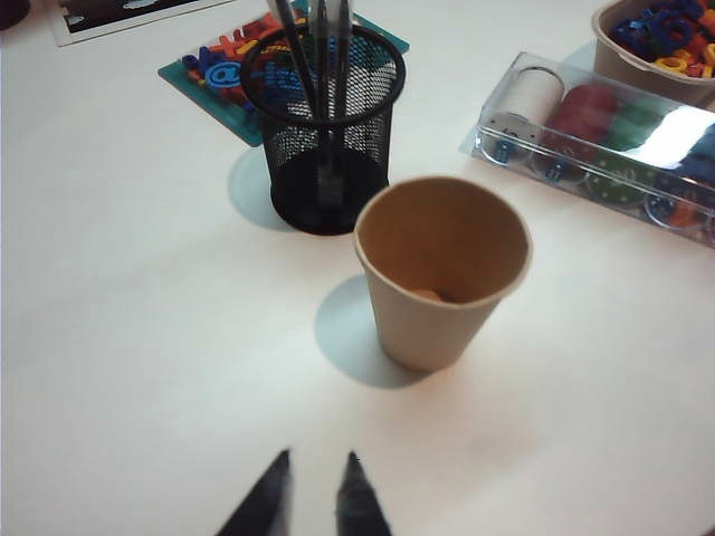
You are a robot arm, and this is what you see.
The paper cup near 441,274 is located 208 mm from the end effector's fingertips.
Along the gripper's pointing direction, the pen container near 325,134 lies ahead of the fingertips by 201 mm.
Moving straight along its axis, the tool tip reaches the level of the dark pens near 321,67 after 256 mm.
